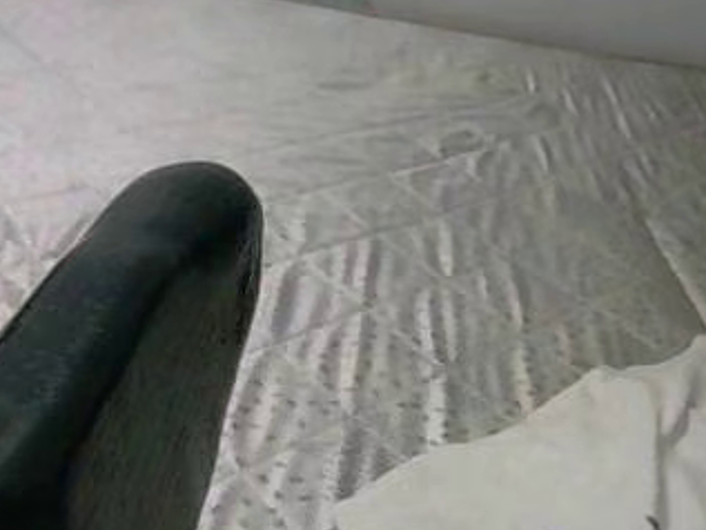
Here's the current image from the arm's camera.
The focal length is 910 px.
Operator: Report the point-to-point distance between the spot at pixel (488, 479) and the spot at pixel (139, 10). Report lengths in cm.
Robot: 98.3 cm
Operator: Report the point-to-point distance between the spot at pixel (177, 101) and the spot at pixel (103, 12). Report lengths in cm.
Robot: 27.9 cm
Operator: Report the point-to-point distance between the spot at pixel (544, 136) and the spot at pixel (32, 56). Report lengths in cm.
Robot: 62.8 cm
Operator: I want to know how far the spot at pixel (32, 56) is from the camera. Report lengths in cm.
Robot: 112.4 cm
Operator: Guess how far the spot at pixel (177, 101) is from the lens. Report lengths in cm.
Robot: 108.0 cm
